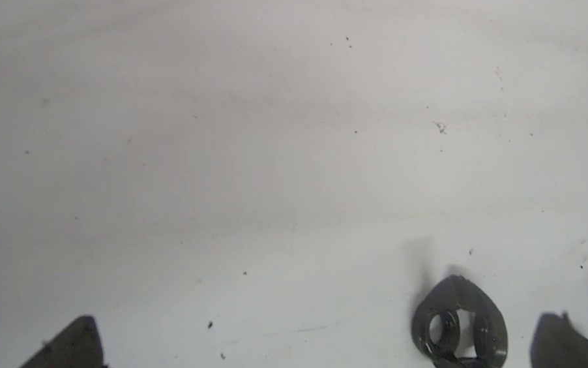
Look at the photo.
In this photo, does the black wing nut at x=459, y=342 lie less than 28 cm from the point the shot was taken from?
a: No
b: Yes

b

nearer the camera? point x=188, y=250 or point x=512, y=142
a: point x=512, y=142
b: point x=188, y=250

b

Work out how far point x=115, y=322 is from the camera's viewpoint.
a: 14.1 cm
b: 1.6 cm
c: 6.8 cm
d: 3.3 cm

a

